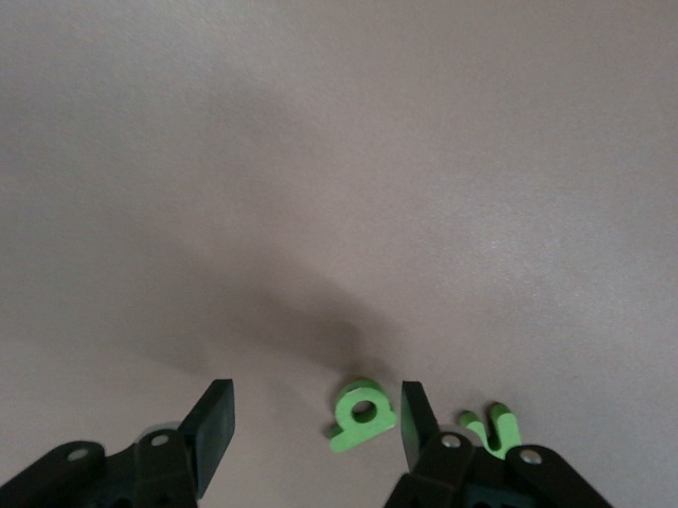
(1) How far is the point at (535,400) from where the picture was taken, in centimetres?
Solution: 18.5 centimetres
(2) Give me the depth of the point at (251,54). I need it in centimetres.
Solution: 15.7 centimetres
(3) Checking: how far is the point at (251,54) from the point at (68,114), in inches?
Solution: 3.0 inches
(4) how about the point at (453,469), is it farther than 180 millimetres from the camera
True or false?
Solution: false
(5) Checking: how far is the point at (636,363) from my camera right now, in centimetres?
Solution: 18.3 centimetres
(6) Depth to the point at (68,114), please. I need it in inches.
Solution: 6.3 inches
